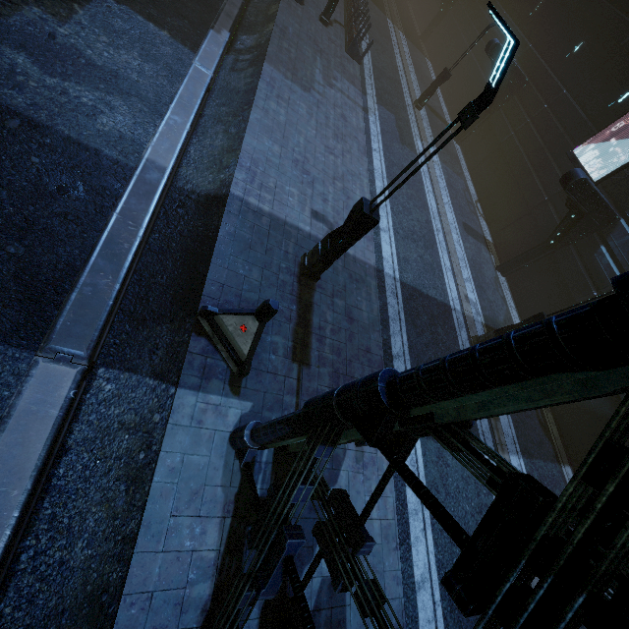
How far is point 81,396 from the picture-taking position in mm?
5312

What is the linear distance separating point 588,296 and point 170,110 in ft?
55.4

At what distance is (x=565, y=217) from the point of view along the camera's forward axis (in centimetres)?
1353

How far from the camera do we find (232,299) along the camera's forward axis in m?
6.68

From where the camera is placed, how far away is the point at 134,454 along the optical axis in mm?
5043

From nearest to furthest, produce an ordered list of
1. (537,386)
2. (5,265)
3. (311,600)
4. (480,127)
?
(537,386), (311,600), (5,265), (480,127)

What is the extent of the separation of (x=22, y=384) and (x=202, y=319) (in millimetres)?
2725

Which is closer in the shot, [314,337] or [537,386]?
[537,386]

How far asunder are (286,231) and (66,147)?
17.4 ft

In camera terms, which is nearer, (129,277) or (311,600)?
(311,600)

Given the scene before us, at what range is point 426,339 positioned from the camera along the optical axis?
33.3 feet

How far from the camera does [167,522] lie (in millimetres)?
4516

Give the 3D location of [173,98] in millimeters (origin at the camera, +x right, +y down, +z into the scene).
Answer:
(-3910, -5981, 8719)

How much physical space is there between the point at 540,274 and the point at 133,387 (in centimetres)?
1768

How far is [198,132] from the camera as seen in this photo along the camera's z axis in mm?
9680

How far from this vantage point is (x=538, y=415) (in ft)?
40.6

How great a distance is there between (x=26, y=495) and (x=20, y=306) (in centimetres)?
318

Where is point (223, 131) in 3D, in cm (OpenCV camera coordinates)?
(-286, -577, 990)

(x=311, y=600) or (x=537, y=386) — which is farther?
(x=311, y=600)

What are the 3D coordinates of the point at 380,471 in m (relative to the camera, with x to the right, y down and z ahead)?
(1.48, 3.49, 7.00)

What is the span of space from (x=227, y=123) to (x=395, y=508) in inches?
464

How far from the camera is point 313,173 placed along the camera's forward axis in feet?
34.3

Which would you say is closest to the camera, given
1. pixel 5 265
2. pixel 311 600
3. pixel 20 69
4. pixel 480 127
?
pixel 311 600
